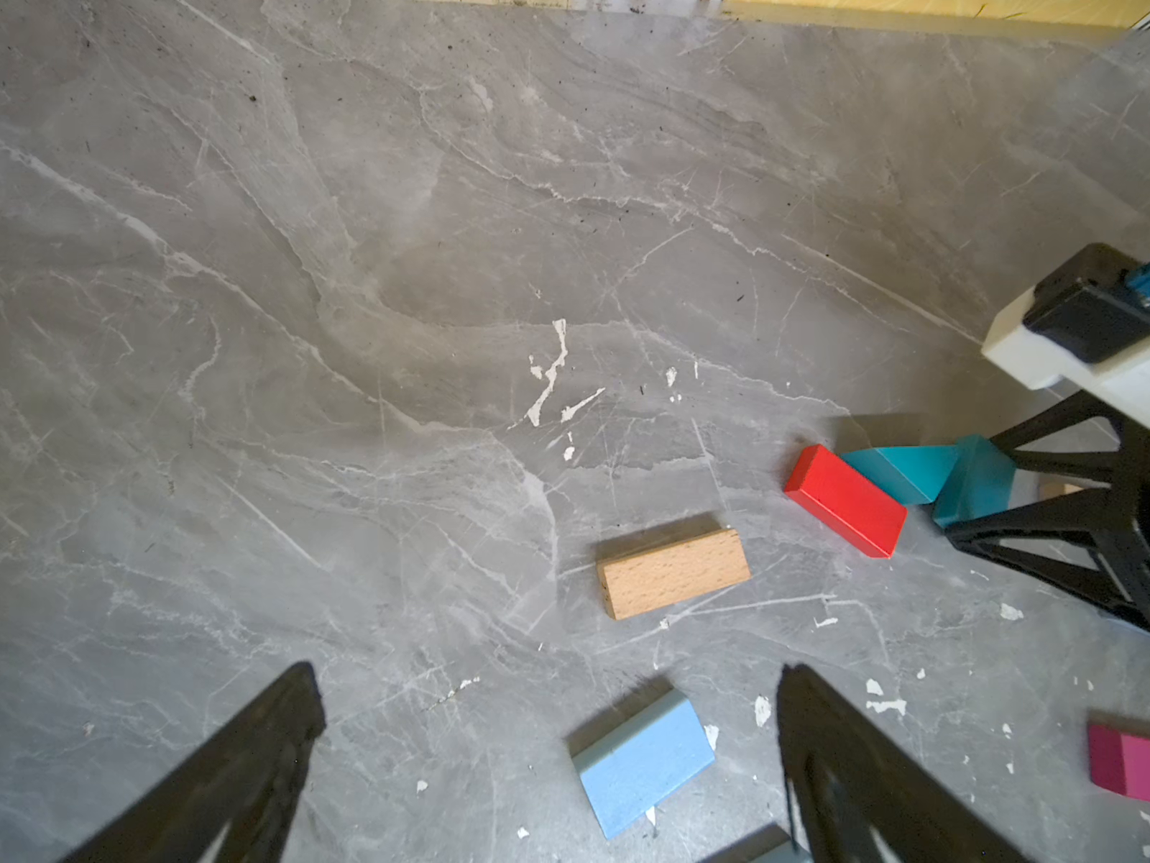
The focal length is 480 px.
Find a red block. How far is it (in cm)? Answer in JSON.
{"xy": [828, 487], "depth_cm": 26.2}
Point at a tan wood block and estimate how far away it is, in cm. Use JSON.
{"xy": [660, 577], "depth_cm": 23.7}
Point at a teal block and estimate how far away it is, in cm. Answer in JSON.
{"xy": [977, 490], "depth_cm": 25.4}
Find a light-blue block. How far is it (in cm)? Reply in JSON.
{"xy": [636, 765], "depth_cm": 21.6}
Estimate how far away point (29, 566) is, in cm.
20.6
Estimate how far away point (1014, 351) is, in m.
0.182
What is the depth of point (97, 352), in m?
0.230
